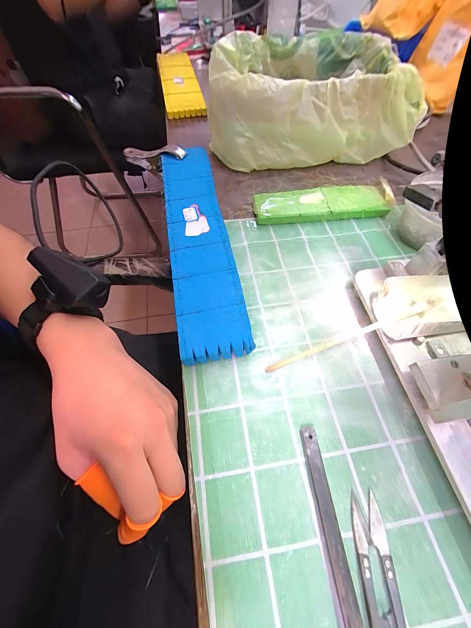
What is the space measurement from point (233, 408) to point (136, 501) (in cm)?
9.0

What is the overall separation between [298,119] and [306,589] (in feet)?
1.524

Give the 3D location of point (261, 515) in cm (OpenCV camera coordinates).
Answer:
(1.8, 14.4, 17.4)

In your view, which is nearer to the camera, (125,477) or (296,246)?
(125,477)

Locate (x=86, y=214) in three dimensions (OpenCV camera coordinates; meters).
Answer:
(-0.851, -0.570, 1.398)

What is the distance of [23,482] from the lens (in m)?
0.184

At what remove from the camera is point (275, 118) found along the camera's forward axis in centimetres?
32.7

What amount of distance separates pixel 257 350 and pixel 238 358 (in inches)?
0.79

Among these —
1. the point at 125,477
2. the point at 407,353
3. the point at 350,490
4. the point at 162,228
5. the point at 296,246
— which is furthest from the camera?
the point at 162,228

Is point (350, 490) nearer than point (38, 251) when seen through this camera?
Yes

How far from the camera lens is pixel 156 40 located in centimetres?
69.5

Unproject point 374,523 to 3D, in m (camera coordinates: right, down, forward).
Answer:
(0.097, 0.146, 0.170)

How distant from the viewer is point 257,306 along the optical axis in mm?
257

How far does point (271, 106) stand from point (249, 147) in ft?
0.178

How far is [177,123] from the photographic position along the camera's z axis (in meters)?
0.460

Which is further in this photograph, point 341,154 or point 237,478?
point 341,154

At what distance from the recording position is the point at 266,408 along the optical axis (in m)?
0.210

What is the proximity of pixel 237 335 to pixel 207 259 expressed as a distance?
0.304ft

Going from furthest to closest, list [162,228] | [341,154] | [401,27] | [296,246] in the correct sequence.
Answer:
[162,228] → [401,27] → [341,154] → [296,246]

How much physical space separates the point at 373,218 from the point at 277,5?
501mm

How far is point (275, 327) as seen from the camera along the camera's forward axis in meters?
0.248

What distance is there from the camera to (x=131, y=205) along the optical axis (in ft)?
4.553

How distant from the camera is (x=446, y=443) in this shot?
17.8cm
